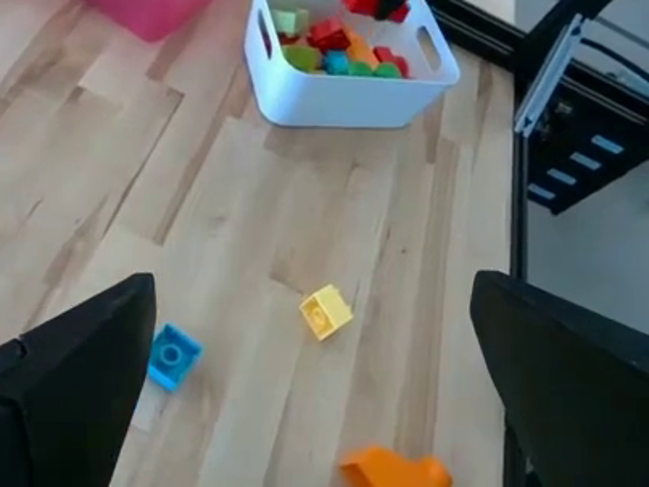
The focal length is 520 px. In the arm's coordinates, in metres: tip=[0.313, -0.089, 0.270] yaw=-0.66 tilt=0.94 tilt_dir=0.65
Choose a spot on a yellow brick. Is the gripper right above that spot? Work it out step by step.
Yellow brick: pixel (324, 308)
Where the gripper would land: (145, 444)
Error right in the image ≈ 0.119 m
Error up in the image ≈ 0.096 m
Image right, in the arm's axes = (cos(yaw), sin(yaw)) = (cos(-0.66), sin(-0.66)) = (0.790, -0.613)
Image up, in the arm's axes = (-sin(yaw), cos(yaw)) = (0.613, 0.790)
Move = error right × image right + error up × image up = 0.119 × (0.790, -0.613) + 0.096 × (0.613, 0.790) = (0.153, 0.003) m
Target = tip + move = (0.313, -0.089) + (0.153, 0.003) = (0.466, -0.086) m
Length of the move = √(0.153² + 0.003²) = 0.153 m
Lined up (within 0.02 m)? 0.153 ≥ 0.02, so no
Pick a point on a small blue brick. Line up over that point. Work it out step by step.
Small blue brick: pixel (174, 347)
Where the gripper would land: (145, 444)
Error right in the image ≈ 0.010 m
Error up in the image ≈ 0.059 m
Image right, in the arm's axes = (cos(yaw), sin(yaw)) = (cos(-0.66), sin(-0.66)) = (0.790, -0.613)
Image up, in the arm's axes = (-sin(yaw), cos(yaw)) = (0.613, 0.790)
Move = error right × image right + error up × image up = 0.010 × (0.790, -0.613) + 0.059 × (0.613, 0.790) = (0.044, 0.040) m
Target = tip + move = (0.313, -0.089) + (0.044, 0.040) = (0.357, -0.049) m
Length of the move = √(0.044² + 0.040²) = 0.059 m
Already lined up (within 0.02 m)? 0.059 ≥ 0.02, so no
